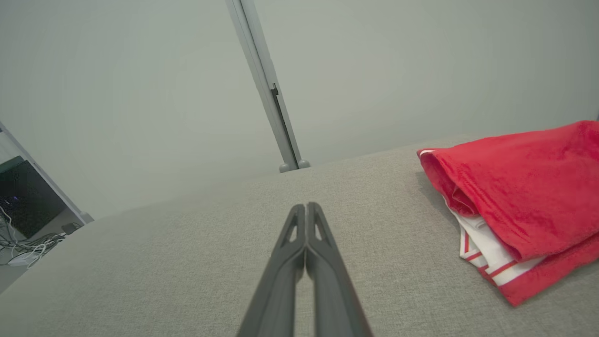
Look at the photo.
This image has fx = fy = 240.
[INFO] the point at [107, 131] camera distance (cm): 85.6
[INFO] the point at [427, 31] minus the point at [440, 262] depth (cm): 40.7
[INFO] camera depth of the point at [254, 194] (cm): 45.0
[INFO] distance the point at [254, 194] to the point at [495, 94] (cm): 75.7
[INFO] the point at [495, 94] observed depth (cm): 69.0
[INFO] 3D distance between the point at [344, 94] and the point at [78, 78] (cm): 87.0
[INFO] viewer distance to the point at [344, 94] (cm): 73.2
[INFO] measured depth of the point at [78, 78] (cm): 77.2
